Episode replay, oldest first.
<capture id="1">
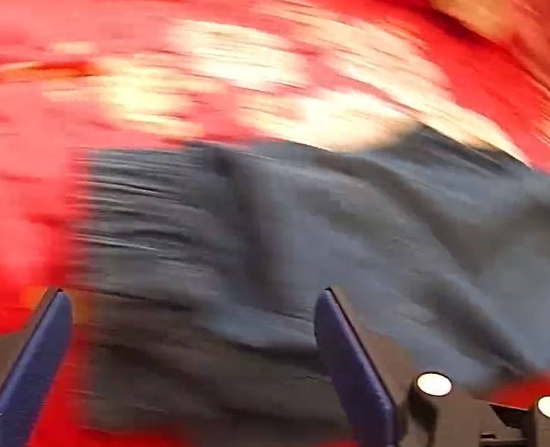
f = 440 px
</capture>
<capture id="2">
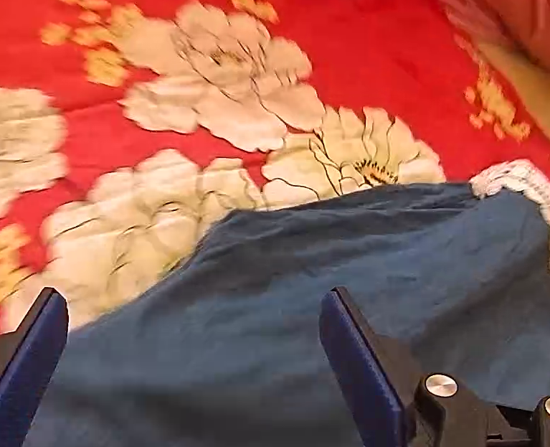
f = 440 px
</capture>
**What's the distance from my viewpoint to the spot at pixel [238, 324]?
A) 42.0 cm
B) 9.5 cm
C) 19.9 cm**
C)

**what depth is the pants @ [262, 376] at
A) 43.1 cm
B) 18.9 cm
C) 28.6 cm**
B)

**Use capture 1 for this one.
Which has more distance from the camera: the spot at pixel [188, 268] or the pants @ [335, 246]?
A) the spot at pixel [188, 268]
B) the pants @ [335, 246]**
B)

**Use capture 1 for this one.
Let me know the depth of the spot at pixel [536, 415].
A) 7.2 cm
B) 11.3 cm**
A)

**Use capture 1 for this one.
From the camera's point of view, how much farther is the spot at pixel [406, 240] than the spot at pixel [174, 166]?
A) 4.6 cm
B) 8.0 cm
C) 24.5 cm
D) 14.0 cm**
A)

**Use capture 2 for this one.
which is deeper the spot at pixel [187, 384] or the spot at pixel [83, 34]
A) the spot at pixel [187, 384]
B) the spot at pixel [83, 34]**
B)

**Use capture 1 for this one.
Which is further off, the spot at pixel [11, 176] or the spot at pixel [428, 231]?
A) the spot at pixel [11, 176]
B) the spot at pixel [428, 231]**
B)

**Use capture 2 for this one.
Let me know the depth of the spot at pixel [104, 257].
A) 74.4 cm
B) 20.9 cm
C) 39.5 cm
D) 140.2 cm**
B)

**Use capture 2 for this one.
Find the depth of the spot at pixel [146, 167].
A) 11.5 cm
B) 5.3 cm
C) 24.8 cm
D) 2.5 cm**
C)

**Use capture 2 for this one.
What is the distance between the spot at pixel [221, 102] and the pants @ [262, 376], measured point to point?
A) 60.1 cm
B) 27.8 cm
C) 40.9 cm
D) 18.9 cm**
D)

